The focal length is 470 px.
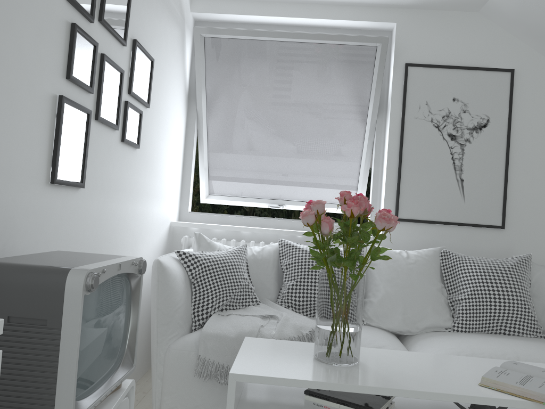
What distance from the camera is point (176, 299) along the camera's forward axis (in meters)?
2.26

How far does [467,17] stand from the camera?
320 centimetres

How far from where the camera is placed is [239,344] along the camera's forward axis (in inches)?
83.4

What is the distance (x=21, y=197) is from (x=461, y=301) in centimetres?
221

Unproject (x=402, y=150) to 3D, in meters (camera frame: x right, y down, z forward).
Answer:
(0.87, -0.36, 3.18)

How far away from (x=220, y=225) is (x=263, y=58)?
119cm

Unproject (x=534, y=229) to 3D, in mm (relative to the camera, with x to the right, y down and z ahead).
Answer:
(1738, 168, 3130)

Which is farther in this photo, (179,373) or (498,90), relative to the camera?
(498,90)

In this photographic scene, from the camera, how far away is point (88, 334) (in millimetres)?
1121

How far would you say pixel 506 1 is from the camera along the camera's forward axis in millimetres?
2924

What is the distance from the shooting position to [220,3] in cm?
329

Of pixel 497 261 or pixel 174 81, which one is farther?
pixel 174 81

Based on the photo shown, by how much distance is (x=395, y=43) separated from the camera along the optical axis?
322 centimetres

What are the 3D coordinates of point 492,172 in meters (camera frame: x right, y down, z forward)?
(1.47, -0.21, 3.15)

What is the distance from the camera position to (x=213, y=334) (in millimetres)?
2142

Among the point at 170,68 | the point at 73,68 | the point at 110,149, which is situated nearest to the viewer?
the point at 73,68

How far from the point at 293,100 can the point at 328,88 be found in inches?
10.1

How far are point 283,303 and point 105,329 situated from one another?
5.08 feet

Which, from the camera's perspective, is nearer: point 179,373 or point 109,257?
point 109,257

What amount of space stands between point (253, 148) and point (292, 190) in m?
0.46

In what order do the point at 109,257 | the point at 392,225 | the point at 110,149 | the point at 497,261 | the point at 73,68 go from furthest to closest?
the point at 497,261
the point at 110,149
the point at 73,68
the point at 392,225
the point at 109,257

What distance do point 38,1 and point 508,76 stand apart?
2.87m

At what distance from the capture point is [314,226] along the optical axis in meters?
1.74
